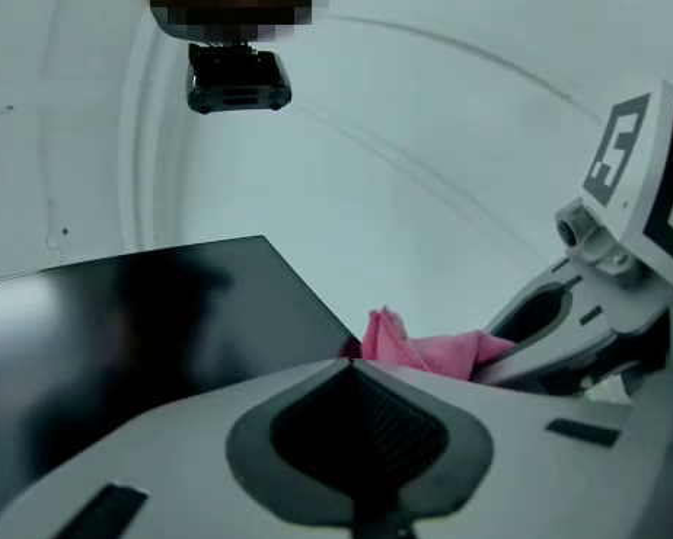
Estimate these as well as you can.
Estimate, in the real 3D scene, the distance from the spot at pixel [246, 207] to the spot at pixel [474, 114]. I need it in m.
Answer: 0.930
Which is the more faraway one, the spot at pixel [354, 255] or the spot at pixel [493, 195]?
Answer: spot at pixel [354, 255]
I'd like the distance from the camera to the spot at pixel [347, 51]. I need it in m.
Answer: 0.452
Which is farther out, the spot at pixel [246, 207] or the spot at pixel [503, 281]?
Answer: spot at pixel [246, 207]
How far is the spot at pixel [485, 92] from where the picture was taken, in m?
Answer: 0.305
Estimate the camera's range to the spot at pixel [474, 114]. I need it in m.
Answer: 0.336
